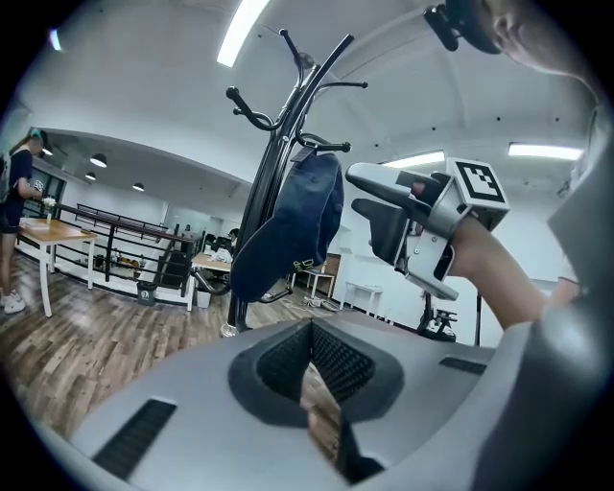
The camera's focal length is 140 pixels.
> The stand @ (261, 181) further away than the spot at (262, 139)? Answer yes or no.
No
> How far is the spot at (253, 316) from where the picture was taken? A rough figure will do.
The distance between the lens and the spot at (253, 316) is 212 centimeters.
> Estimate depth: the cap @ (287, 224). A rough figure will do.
The cap @ (287, 224) has a depth from the camera of 17 centimeters.
